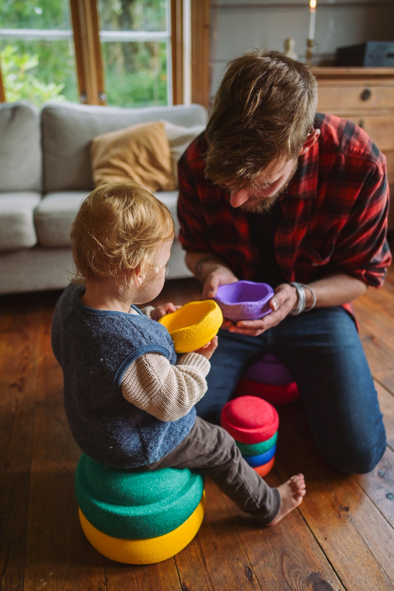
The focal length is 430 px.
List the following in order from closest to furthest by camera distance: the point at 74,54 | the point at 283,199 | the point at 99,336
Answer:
the point at 99,336
the point at 283,199
the point at 74,54

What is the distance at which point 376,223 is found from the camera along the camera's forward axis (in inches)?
44.1

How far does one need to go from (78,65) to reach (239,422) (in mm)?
2505

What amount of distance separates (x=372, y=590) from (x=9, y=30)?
3.12 m

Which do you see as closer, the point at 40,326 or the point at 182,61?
the point at 40,326

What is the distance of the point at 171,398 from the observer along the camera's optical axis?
770 millimetres

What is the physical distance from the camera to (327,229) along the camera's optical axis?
114 cm

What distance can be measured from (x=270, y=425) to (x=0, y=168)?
195 centimetres

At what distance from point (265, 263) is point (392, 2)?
252 centimetres

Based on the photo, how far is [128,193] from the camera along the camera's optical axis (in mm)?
733

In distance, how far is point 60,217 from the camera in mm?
1902

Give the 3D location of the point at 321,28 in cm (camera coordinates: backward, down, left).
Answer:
(-272, -168, -79)

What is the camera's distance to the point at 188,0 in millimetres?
2576

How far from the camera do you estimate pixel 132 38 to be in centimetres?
270

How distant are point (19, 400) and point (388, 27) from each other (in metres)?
3.10

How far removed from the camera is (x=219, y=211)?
120 cm

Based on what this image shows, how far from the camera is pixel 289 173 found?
0.93 m

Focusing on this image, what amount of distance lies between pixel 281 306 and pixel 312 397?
27cm

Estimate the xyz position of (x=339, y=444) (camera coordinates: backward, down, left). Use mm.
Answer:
(-1078, 372, -357)

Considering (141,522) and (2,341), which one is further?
(2,341)

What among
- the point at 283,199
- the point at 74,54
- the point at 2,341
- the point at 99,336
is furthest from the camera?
the point at 74,54

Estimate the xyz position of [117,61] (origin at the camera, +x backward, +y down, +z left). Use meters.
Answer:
(-2.72, -1.48, 0.50)

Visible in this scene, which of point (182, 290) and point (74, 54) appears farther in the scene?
point (74, 54)
